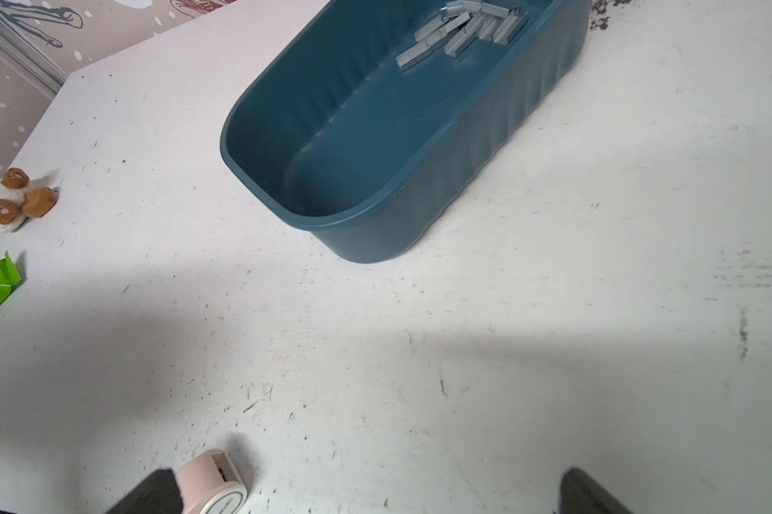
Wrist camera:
To extend this photo's scene beyond the gripper, continuing away from the staples, should I add canvas on the right or left edge?
left

On which side of the staples, left or right as the camera sees it, should a brace go so it doesn't tip when the gripper pushes it sideways?
right

